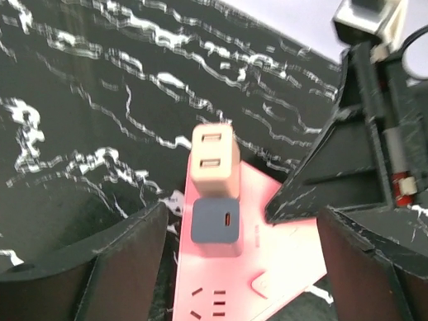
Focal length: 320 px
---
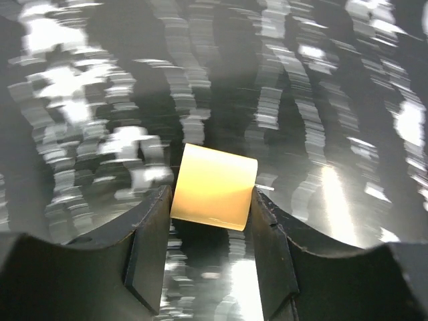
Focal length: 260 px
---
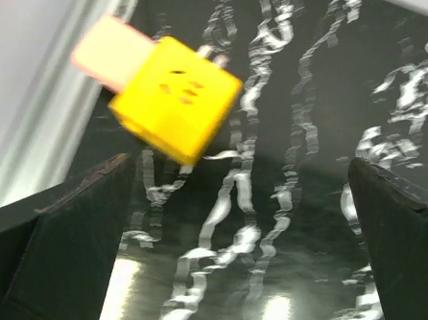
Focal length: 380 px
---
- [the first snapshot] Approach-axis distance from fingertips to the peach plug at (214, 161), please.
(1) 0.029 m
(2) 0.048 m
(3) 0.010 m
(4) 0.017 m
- 2
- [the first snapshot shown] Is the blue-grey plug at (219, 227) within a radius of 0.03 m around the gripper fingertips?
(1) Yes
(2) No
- 2
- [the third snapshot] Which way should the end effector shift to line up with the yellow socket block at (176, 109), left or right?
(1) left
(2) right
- 1
